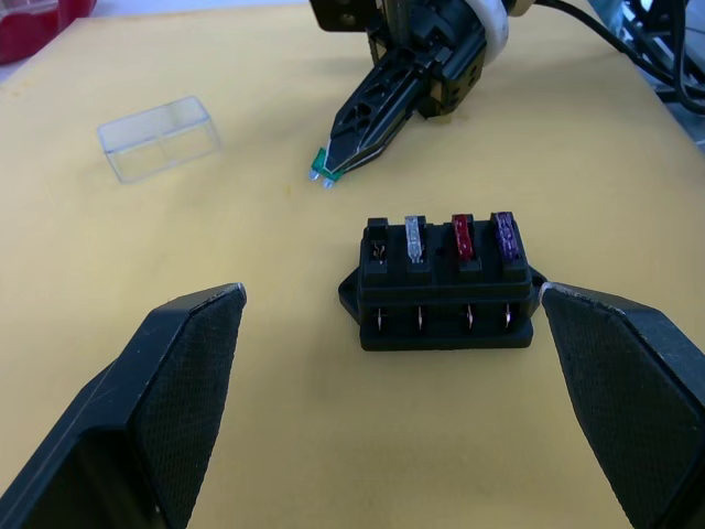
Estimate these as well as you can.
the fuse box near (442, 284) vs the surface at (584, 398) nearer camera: the surface at (584, 398)
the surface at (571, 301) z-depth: 3.6 inches
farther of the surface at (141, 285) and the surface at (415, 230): the surface at (141, 285)
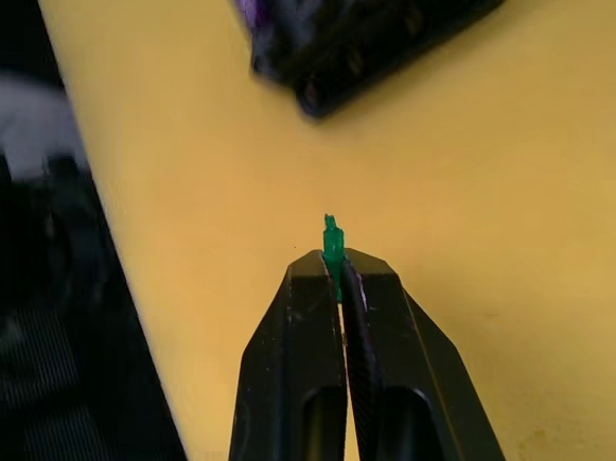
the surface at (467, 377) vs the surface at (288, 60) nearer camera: the surface at (467, 377)
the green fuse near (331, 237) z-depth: 3.6 inches
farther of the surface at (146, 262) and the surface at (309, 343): the surface at (146, 262)
